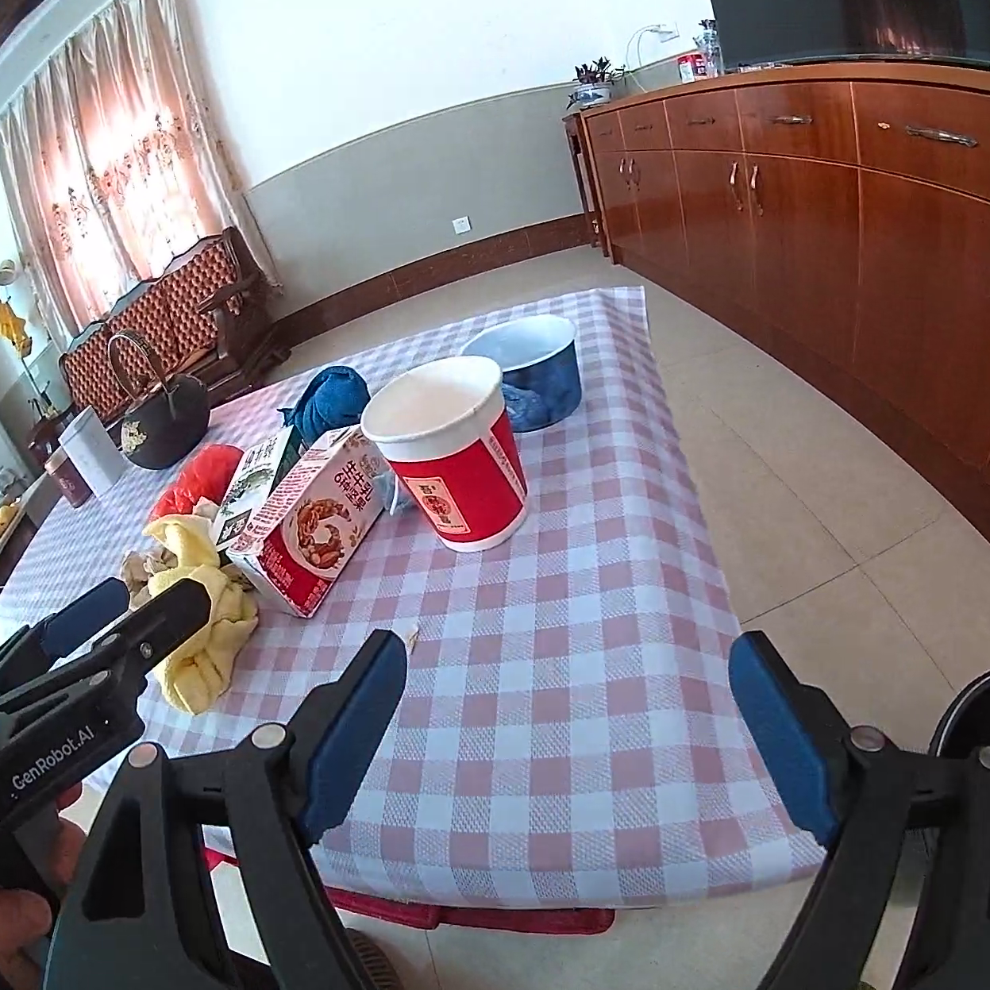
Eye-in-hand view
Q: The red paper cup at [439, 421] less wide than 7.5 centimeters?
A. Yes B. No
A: A.
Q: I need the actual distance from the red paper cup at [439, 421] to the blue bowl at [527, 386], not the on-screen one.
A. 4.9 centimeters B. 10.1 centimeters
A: B.
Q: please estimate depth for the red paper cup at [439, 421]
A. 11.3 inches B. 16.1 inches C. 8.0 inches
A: C.
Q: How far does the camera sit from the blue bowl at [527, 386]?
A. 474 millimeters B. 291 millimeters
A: B.
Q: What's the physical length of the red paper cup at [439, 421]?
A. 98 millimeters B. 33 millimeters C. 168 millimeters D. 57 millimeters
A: A.
